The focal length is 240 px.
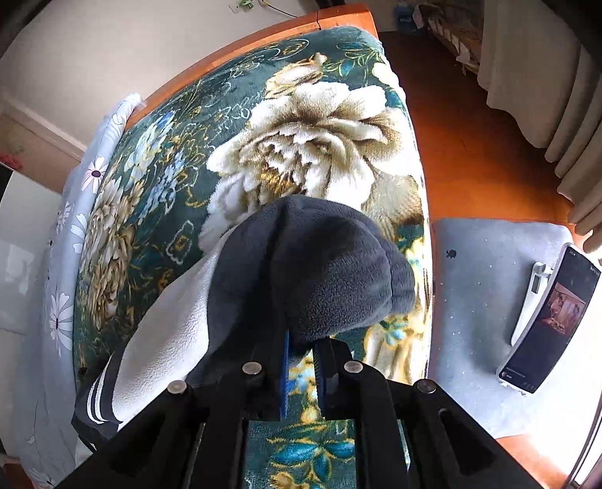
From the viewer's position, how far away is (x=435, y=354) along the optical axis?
0.222 m

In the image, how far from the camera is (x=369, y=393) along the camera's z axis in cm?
6.1

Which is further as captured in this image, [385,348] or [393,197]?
[393,197]

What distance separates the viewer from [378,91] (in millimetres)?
236

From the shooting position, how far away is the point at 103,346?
0.960 ft

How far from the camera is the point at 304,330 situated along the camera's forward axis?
0.111 m

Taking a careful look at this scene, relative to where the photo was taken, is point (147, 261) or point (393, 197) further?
point (147, 261)

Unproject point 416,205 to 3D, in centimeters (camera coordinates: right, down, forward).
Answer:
(10.0, -3.4, 19.0)

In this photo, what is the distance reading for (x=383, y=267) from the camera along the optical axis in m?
0.125

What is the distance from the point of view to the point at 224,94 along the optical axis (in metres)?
0.337

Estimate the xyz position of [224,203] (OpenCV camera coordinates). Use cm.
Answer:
(-8.2, -4.5, 24.9)

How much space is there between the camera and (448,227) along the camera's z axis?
27.0 cm

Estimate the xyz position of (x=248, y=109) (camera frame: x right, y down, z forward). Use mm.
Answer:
(-72, -189, 293)

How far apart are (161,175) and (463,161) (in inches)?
31.28

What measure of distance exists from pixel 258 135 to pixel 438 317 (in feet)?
0.992

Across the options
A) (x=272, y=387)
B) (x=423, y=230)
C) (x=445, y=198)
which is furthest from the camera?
(x=445, y=198)

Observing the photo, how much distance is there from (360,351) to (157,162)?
43.7 cm

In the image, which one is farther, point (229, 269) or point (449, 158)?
point (449, 158)

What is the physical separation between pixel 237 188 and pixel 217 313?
0.474 ft

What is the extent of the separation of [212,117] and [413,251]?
341 mm

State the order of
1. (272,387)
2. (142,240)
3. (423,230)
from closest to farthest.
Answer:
(272,387)
(423,230)
(142,240)

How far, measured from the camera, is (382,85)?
0.787ft

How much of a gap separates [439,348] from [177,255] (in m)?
0.325
